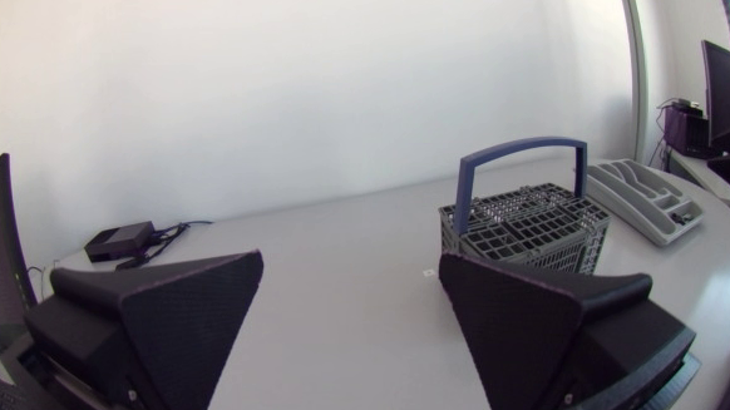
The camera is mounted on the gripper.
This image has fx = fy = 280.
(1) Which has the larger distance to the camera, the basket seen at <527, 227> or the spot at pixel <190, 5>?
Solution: The spot at pixel <190, 5>.
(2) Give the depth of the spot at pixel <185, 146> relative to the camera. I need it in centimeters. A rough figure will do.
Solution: Roughly 66 centimeters.
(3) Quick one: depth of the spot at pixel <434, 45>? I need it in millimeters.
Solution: Roughly 673 millimeters.
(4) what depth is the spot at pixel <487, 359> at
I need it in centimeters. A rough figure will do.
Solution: Roughly 7 centimeters.
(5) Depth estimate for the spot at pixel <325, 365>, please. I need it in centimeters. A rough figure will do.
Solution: Roughly 31 centimeters.
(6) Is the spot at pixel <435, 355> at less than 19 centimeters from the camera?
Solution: Nope.
